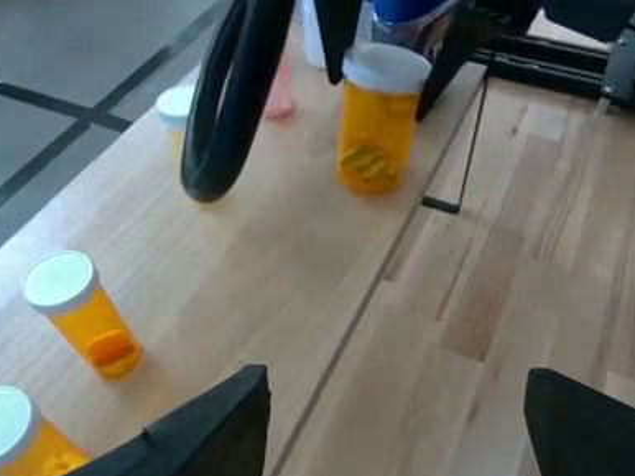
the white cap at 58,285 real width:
2.6 cm
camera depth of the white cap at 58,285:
20.1 cm
